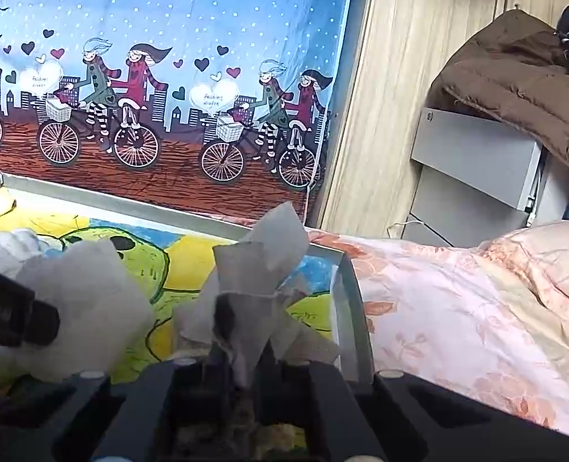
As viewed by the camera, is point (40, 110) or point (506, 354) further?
point (40, 110)

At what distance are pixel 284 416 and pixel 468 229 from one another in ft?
2.712

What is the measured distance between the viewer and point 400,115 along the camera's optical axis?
3.457 feet

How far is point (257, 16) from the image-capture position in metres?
0.912

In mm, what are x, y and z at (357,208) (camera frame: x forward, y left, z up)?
(1117, -188, 58)

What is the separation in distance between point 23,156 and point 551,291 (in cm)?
102.5

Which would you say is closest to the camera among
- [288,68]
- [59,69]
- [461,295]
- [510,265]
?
[461,295]

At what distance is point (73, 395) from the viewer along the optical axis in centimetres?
7.6

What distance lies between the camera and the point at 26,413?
6.7 centimetres

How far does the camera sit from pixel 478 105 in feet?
2.419

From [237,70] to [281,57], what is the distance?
4.27 inches

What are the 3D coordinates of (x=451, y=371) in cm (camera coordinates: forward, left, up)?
(23.7, -10.0, -8.0)

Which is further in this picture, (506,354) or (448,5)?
(448,5)

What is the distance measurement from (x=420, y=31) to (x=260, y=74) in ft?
1.396

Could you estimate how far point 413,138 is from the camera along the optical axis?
3.462ft

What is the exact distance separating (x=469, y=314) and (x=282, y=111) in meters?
0.778

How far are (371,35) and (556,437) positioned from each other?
1.069 m

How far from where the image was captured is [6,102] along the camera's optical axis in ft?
2.660

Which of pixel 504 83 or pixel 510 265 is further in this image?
pixel 504 83

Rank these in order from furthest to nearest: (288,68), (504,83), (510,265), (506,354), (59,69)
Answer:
(288,68)
(59,69)
(504,83)
(510,265)
(506,354)

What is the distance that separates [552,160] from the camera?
25.42 inches

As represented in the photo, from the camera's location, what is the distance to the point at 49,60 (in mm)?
809

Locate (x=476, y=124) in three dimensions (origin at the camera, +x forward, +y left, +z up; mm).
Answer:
(769, -371, 207)
